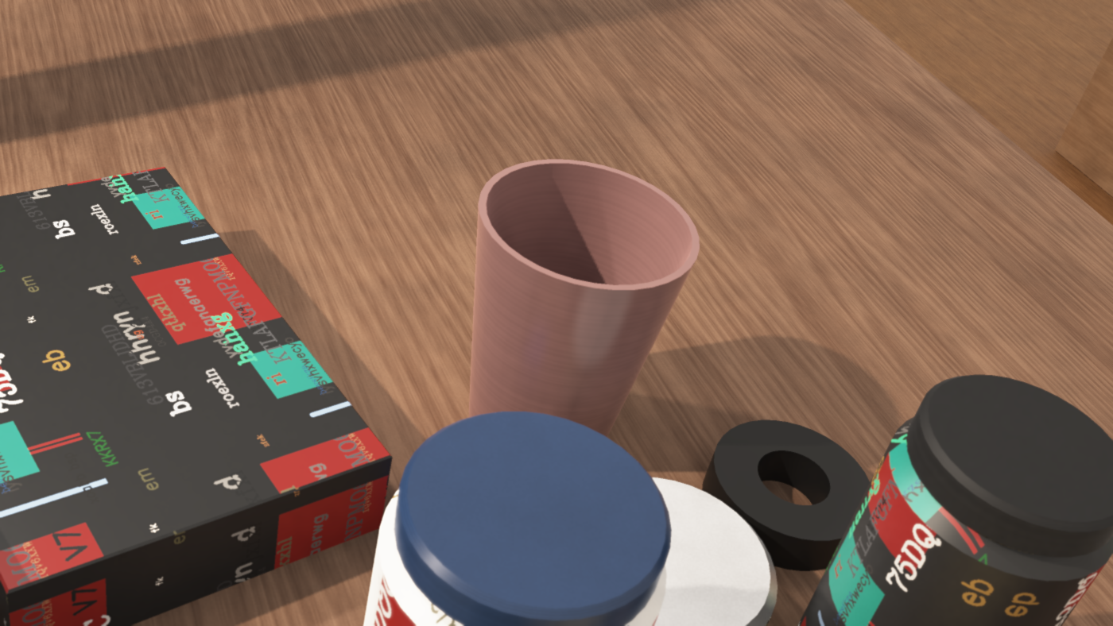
By my estimate, the surface at (745, 503) is 507 mm from the camera.
The estimated depth of the cup near (561, 318) from the camera is 462 mm.
The surface at (854, 555) is at a depth of 401 mm.
Between the surface at (762, 158) and the surface at (62, 199), the one more in the foreground is the surface at (62, 199).
